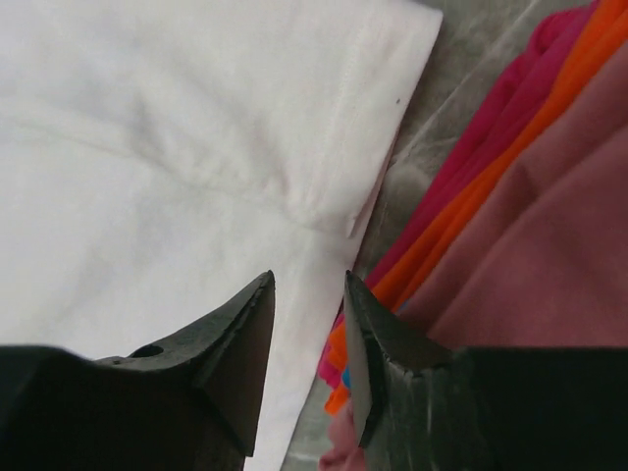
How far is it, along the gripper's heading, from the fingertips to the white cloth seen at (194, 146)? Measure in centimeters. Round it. It's 5 centimeters.
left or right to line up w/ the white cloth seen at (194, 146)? Hmm, left.
